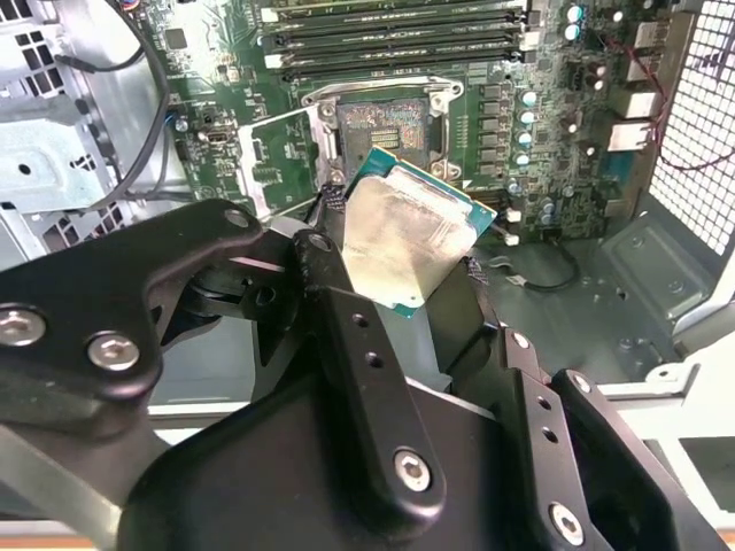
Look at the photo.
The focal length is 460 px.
**In terms of depth, which comes first from the camera: the surface at <330, 94> or the surface at <165, 226>?**
The surface at <165, 226>.

**State how much farther from the camera the surface at <70, 63> is than the surface at <459, 419>. (Unit: metres) No need to be exact.**
Roughly 0.20 m.

**Say the depth of the surface at <730, 362>. (Unit: metres) No need to be exact.**
Roughly 0.22 m.

